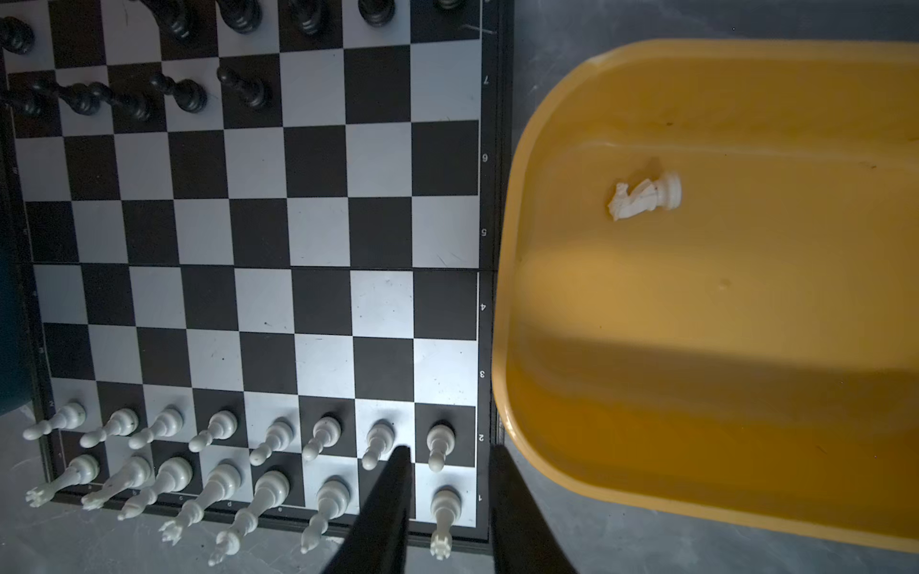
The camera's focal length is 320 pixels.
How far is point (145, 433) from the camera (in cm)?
18.9
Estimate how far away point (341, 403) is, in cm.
19.1
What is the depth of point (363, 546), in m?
0.060
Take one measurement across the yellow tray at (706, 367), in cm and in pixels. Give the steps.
Real size ~ 16.5 cm
Edges: (705, 41), (705, 517)
Size in pixels = 517 - 41 = 476 px
